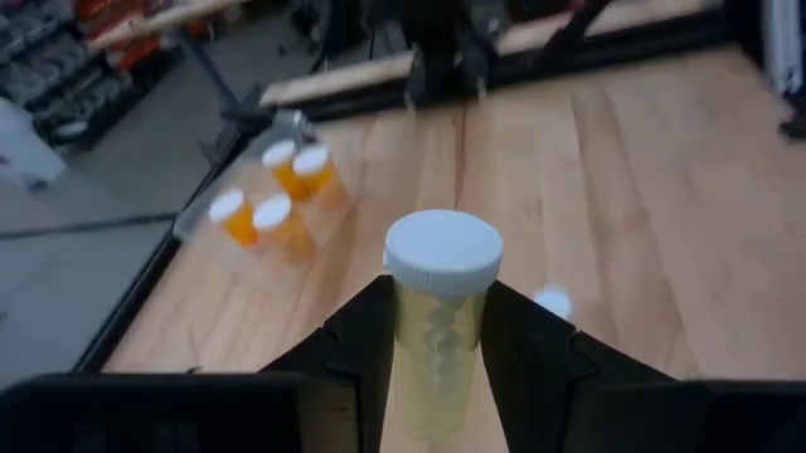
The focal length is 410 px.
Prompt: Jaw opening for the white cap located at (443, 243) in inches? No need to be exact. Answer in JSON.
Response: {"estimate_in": 1}

